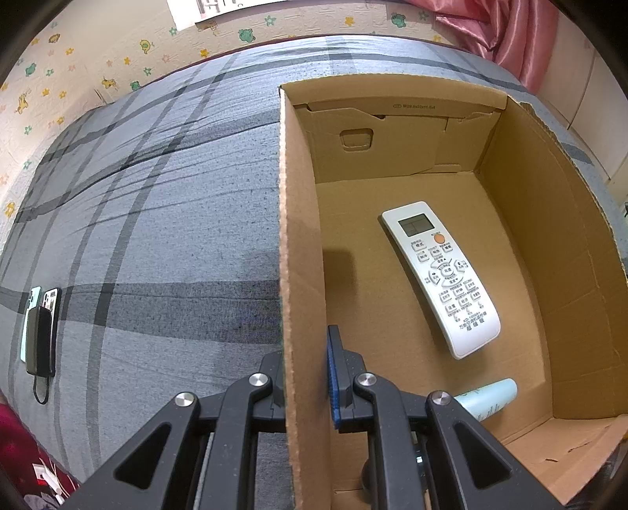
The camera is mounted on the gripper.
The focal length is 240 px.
From the camera's point of view, is the white remote control at 439,274 or the open cardboard box at 300,220 farther away?
The white remote control

Quick one: depth of pixel 420,276? No need to be exact. Write numbers in words.
Six inches

How far into the scene is pixel 341,75, counting from the camera? No need to be exact. Write numbers in words.
Five inches

distance camera pixel 136,162
No need to be exact. Write numbers in words.
Thirteen inches

Which of these is closer to the viewer: pixel 199,382 or the pale teal tube at 486,396?
The pale teal tube at 486,396

Report the depth value at pixel 512,289. No need to be exact. Write numbers in words.
Six inches

the depth at pixel 178,267? No need to be exact. Write numbers in words.
Nine inches

